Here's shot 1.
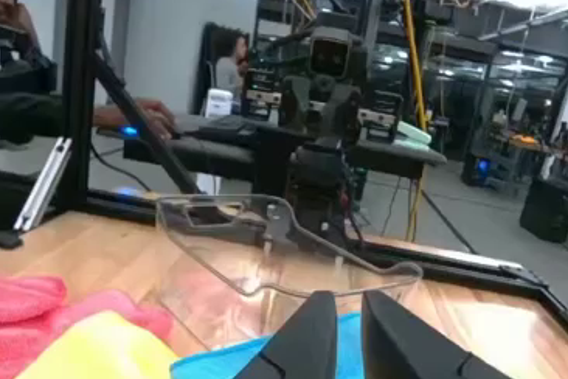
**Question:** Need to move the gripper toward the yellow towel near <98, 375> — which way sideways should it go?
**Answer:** left

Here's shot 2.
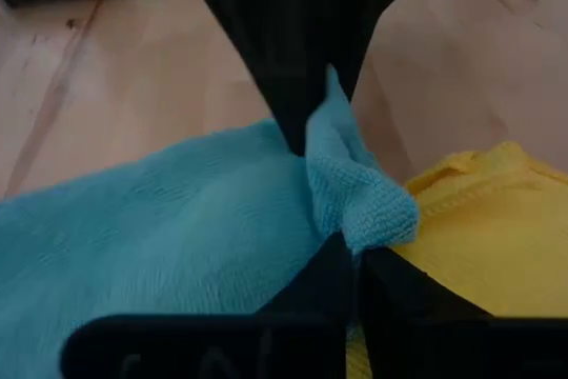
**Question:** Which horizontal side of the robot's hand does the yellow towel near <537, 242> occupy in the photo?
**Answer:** right

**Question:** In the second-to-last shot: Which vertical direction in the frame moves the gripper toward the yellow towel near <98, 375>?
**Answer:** down

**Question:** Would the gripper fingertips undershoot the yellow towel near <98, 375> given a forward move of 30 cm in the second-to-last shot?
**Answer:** no

